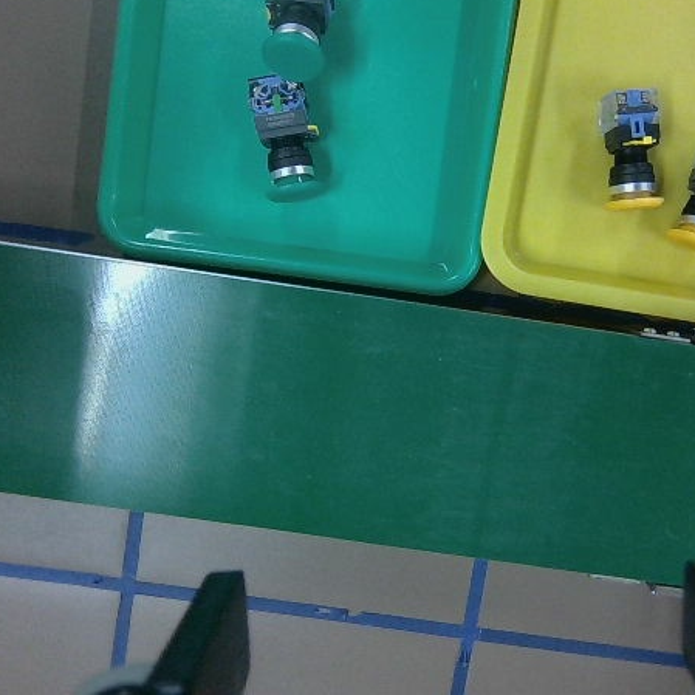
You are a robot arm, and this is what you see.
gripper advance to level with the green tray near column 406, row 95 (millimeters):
353
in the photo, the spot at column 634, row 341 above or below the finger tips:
above
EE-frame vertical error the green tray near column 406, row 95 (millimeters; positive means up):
176
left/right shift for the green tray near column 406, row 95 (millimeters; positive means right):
-14
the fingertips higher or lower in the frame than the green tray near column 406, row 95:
lower
